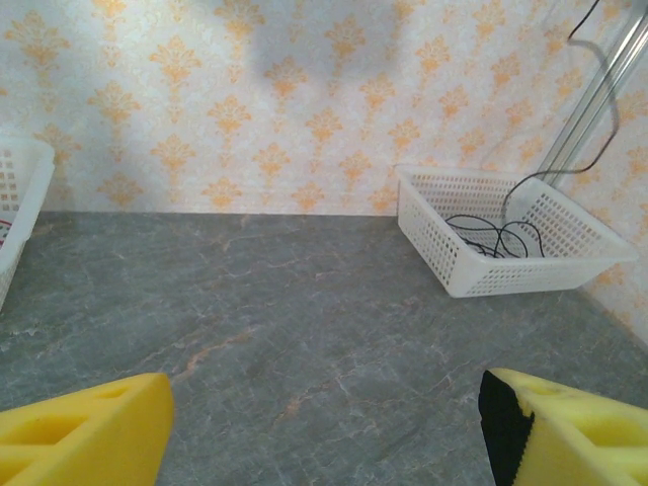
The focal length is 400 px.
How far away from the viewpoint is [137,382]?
8.5cm

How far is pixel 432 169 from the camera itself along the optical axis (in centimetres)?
70.8

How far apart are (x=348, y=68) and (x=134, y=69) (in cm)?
28.1

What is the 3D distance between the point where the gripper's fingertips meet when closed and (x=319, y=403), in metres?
0.342

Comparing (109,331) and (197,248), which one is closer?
(109,331)

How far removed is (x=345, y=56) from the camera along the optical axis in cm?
54.8

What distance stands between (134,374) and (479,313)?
46.2cm

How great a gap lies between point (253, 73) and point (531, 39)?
0.439 m

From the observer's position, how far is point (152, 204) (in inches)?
23.34

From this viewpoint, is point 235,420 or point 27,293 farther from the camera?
point 27,293

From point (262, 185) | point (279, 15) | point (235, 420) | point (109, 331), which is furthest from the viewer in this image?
point (262, 185)

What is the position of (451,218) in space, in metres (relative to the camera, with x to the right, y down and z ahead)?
(0.253, -0.049, 0.764)

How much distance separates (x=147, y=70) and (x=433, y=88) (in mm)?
415

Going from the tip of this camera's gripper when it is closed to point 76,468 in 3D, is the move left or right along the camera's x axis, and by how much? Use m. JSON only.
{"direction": "left", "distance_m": 0.039}

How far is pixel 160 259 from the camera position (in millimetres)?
522

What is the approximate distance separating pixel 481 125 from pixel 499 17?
0.170 m

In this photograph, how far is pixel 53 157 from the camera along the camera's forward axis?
1.535ft

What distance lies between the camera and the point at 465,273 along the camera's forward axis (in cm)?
54.5

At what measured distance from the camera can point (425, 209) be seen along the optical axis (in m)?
0.582

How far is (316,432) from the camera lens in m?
0.383

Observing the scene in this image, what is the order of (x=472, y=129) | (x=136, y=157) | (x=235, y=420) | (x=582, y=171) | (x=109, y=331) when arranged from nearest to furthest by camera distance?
(x=235, y=420) < (x=109, y=331) < (x=136, y=157) < (x=472, y=129) < (x=582, y=171)

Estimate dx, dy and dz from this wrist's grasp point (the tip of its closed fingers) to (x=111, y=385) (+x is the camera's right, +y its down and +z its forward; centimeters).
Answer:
(-4.6, -0.4, -0.9)

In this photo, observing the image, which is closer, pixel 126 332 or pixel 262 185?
pixel 126 332

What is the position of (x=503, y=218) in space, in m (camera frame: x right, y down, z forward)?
(0.383, -0.053, 0.822)

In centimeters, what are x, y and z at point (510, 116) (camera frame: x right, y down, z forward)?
(34.0, -22.5, 70.2)

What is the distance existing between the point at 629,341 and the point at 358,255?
17.26 inches

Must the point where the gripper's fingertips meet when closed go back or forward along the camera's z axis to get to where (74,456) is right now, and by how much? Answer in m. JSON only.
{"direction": "back", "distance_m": 0.033}
